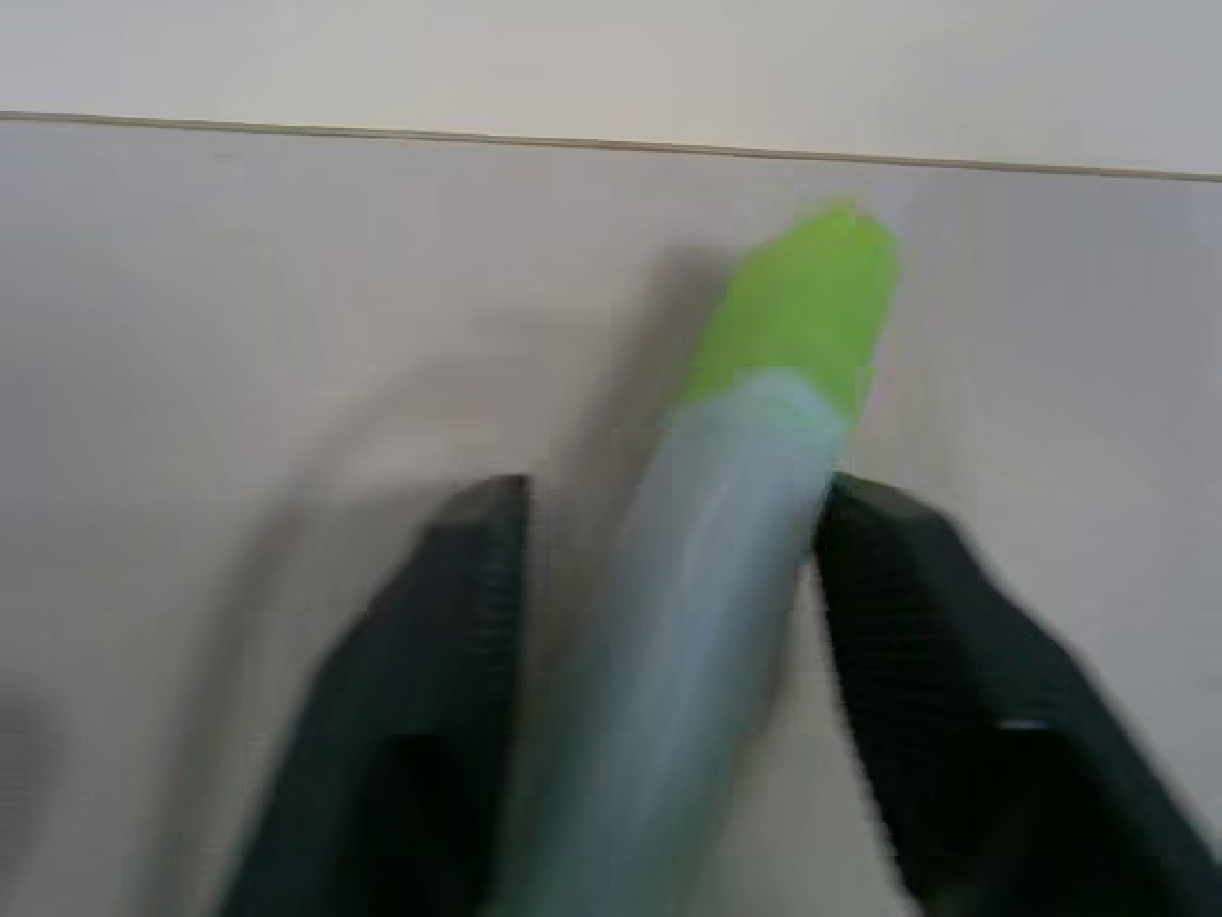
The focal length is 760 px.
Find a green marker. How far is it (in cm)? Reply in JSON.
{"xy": [659, 696], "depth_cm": 7.7}
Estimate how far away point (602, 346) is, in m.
0.12
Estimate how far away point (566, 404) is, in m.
0.11
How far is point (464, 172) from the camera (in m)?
0.13
